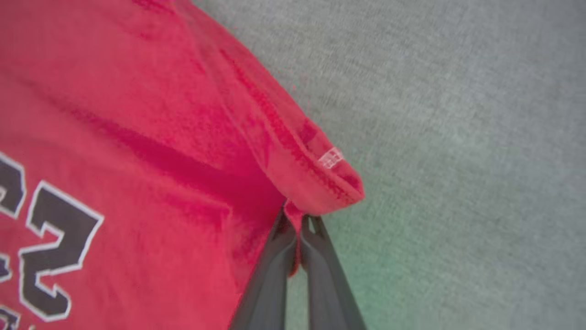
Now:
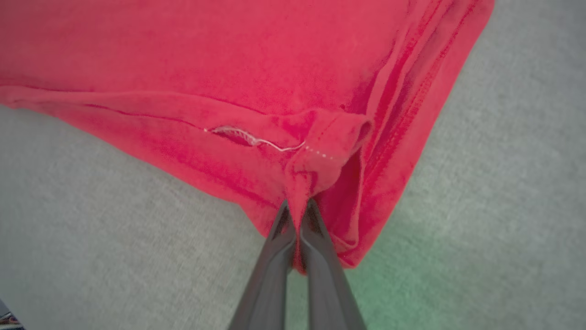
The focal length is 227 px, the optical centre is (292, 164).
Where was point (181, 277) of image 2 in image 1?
out of view
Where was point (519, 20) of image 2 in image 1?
[416, 227]
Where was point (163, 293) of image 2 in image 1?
out of view
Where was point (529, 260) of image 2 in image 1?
out of view
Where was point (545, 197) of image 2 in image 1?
out of view
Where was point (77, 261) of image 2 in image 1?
out of view
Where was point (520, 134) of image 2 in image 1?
out of view
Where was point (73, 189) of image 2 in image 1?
out of view
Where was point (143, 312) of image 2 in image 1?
out of view
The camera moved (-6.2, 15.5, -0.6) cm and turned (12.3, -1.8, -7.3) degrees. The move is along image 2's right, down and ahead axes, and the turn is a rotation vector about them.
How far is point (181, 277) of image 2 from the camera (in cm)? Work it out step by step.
Same point in image 1: out of view, so can't triangulate
Depth ≈ 11.5 cm
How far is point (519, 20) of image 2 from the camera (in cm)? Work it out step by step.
Same point in image 1: (416, 227)
Lens distortion: too large to triangulate
Depth ≈ 12.3 cm
